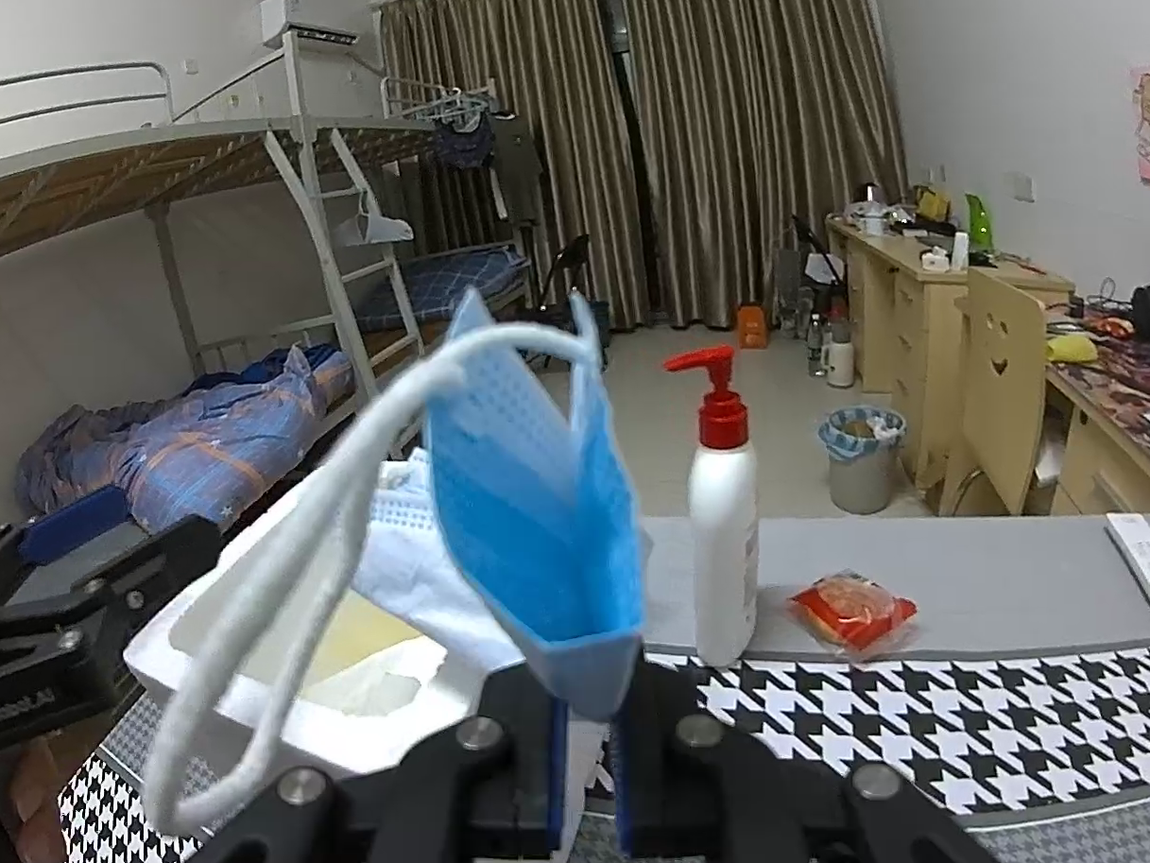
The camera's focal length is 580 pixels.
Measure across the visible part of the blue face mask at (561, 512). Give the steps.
Physical size ≈ 2.8 cm
Edges: (444, 539), (633, 497)
Apparent size = √((633 − 444)² + (539 − 497)²) = 194 px
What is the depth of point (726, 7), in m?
2.62
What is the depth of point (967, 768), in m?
0.24
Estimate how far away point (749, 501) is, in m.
0.31
